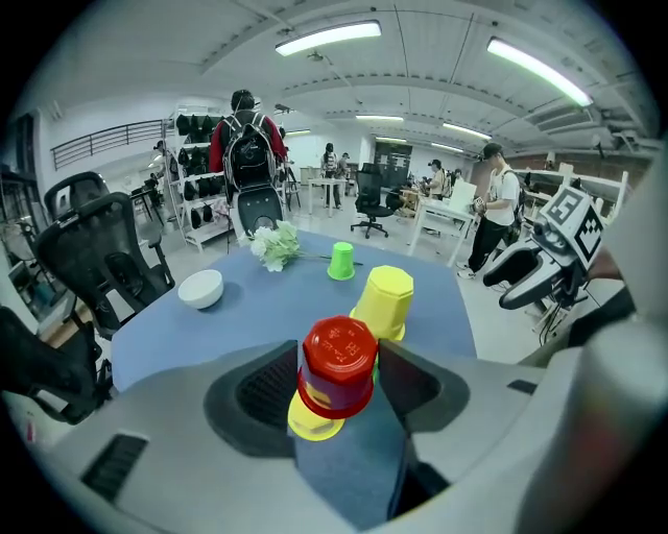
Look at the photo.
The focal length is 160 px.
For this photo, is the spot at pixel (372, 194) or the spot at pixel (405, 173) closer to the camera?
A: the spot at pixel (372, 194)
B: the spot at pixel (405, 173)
A: the spot at pixel (372, 194)
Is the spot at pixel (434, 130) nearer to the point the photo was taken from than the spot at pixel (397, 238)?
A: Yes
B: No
B: No
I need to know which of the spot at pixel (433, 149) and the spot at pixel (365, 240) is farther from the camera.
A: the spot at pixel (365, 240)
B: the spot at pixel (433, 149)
B: the spot at pixel (433, 149)
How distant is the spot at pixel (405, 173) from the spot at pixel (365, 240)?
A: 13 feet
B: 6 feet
A: 13 feet
